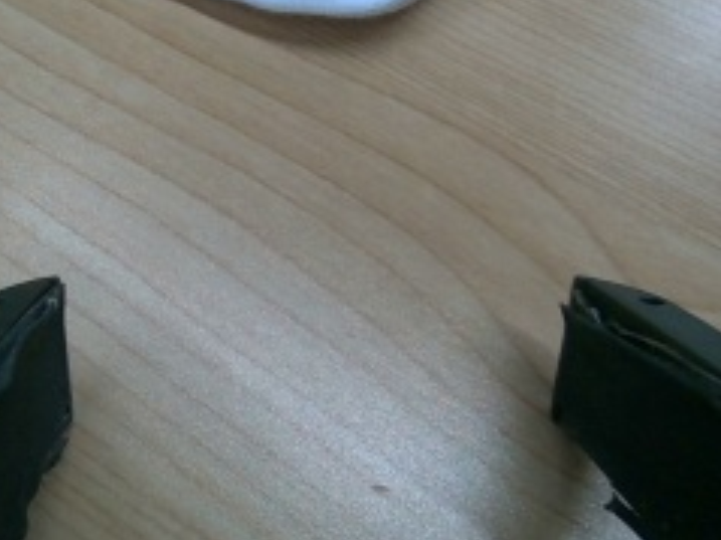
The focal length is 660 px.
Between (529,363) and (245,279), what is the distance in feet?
0.161

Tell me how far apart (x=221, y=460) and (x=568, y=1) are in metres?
0.123

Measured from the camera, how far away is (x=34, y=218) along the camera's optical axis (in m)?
0.112

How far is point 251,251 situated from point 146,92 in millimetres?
42

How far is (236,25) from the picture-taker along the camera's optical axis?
139 mm

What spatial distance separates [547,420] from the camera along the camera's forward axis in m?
0.109

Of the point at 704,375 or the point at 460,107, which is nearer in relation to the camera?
the point at 704,375

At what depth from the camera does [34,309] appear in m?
0.075

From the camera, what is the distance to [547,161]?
132mm

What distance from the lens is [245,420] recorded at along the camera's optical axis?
102mm

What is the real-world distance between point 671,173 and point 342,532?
3.58 inches

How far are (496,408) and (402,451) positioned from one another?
0.017 m

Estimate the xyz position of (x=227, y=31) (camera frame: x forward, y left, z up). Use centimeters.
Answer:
(13.8, 2.8, 5.1)

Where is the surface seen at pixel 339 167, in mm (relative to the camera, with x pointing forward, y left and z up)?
(125, 4, 19)

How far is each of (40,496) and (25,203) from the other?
53 millimetres

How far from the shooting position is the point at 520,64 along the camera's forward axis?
14.3cm

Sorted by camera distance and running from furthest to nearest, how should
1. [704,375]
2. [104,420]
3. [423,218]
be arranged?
1. [423,218]
2. [104,420]
3. [704,375]

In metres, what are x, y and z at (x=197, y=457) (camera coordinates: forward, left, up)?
(0.098, 0.025, -0.029)

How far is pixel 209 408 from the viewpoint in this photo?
10.2 cm

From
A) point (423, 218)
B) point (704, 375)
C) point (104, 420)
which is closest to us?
point (704, 375)

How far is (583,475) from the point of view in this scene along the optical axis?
0.106 m

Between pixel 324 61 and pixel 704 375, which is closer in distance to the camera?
pixel 704 375

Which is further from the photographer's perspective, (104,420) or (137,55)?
(137,55)
